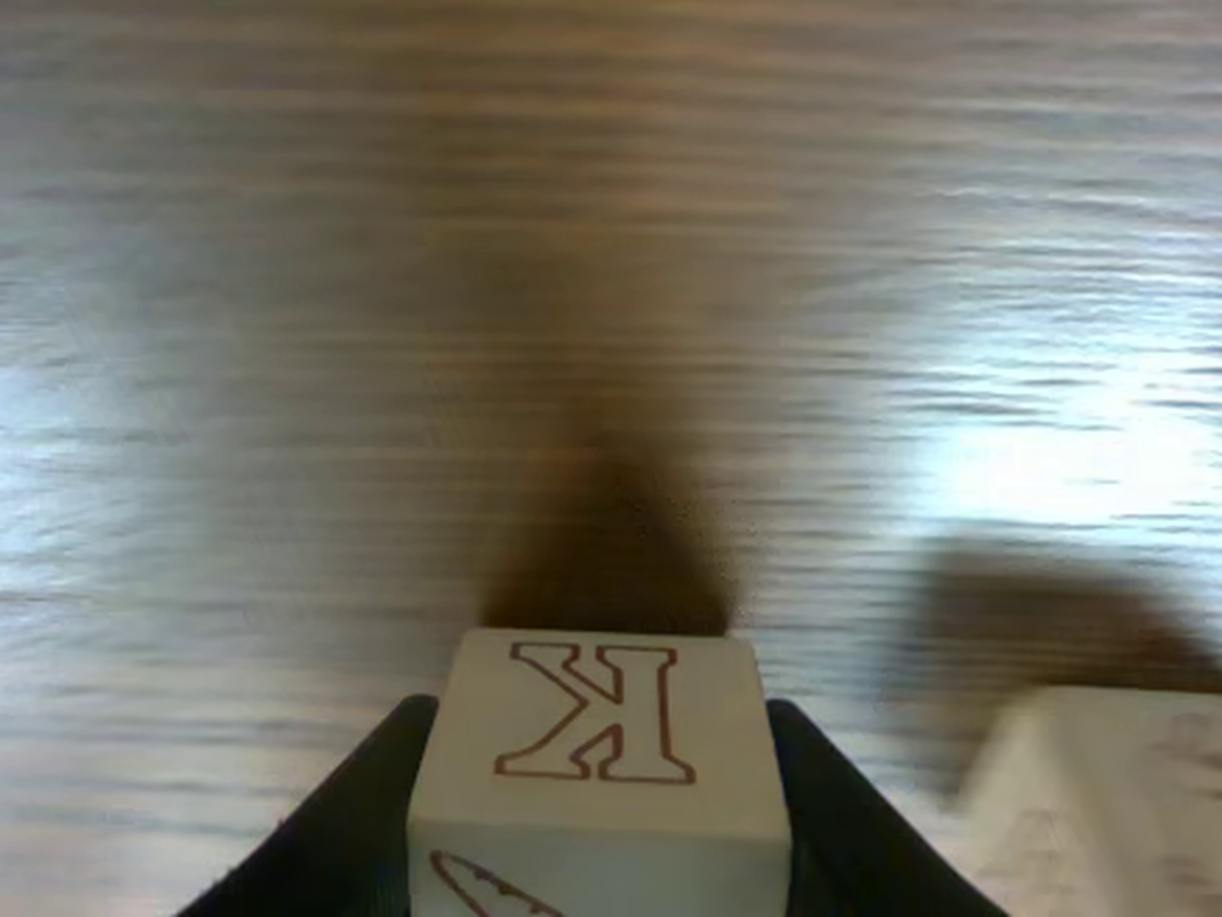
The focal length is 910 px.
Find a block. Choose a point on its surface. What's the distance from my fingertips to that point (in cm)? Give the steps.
Where the fingertips would meet: at (591, 743), depth ≈ 9.5 cm
Block: at (597, 806), depth ≈ 7.2 cm
Forward = object depth − fingertip depth = 7.2 − 9.5 = -2.3 cm
Right of the fingertips ≈ 0.1 cm
Down from the fingertips ≈ -0.3 cm
Distance = √(forward² + right² + down²) = √((-2.3)² + 0.1² + (-0.3)²) = 2.3 cm
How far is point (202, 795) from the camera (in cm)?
11.6
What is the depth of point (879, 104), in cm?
6.7
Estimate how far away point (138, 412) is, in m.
0.08
